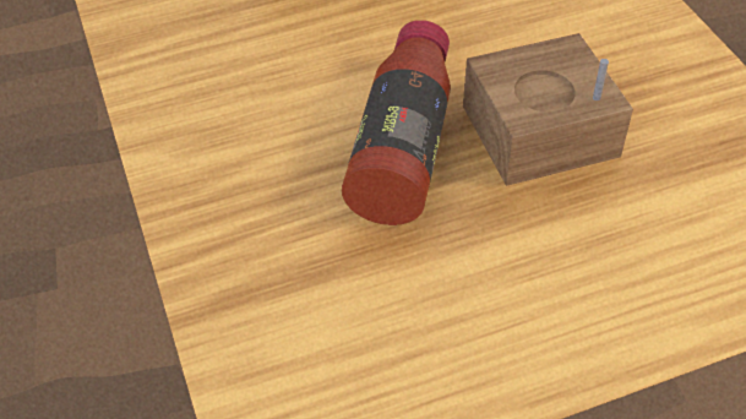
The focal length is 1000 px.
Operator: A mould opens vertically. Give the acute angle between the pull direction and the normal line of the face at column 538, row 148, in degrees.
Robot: 90
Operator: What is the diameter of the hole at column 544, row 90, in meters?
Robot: 0.032
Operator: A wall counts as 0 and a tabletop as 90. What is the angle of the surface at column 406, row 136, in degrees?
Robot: 71
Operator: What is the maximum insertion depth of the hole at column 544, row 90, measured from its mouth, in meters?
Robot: 0.003
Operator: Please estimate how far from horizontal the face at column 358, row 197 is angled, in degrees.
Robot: 90
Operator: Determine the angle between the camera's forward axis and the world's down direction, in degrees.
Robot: 40
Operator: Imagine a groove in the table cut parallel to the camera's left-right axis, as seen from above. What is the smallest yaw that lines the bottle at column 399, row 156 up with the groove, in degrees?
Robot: 78
